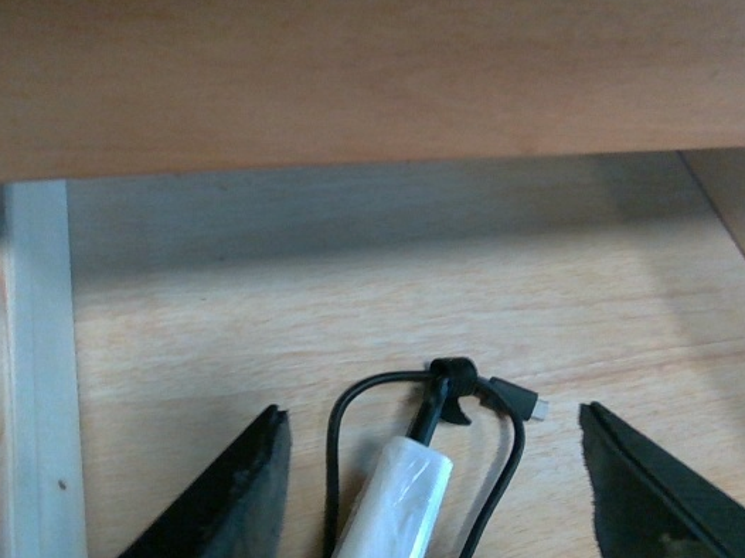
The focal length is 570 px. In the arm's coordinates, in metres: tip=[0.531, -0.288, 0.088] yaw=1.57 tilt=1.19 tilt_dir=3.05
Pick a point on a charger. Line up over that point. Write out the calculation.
Charger: pixel (388, 524)
Going straight down, the gripper lands at: (340, 549)
Offset right in the image ~ 0.015 m
Offset up in the image ~ 0.008 m
Image right, in the arm's axes = (cos(yaw), sin(yaw)) = (cos(1.57), sin(1.57)) = (0.001, 1.000)
Image up, in the arm's axes = (-sin(yaw), cos(yaw)) = (-1.000, 0.001)
Move = offset right * image right + offset up * image up = 0.015 * (0.001, 1.000) + 0.008 * (-1.000, 0.001) = (-0.008, 0.015) m
Goal = tip + move = (0.531, -0.288) + (-0.008, 0.015) = (0.523, -0.273) m
Length of the move = sqrt((-0.008)**2 + 0.015**2) = 0.017 m
Already lined up (within 0.02 m)? 0.017 < 0.02, so yes
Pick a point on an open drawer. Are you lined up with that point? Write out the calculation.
Open drawer: pixel (347, 312)
Going straight down, the gripper lands at: (340, 549)
Offset right in the image ~ 0.004 m
Offset up in the image ~ 0.108 m
Image right, in the arm's axes = (cos(yaw), sin(yaw)) = (cos(1.57), sin(1.57)) = (0.001, 1.000)
Image up, in the arm's axes = (-sin(yaw), cos(yaw)) = (-1.000, 0.001)
Move = offset right * image right + offset up * image up = 0.004 * (0.001, 1.000) + 0.108 * (-1.000, 0.001) = (-0.108, 0.004) m
Goal = tip + move = (0.531, -0.288) + (-0.108, 0.004) = (0.423, -0.284) m
Length of the move = sqrt((-0.108)**2 + 0.004**2) = 0.108 m
Lined up (within 0.02 m)? 0.108 >= 0.02, so no
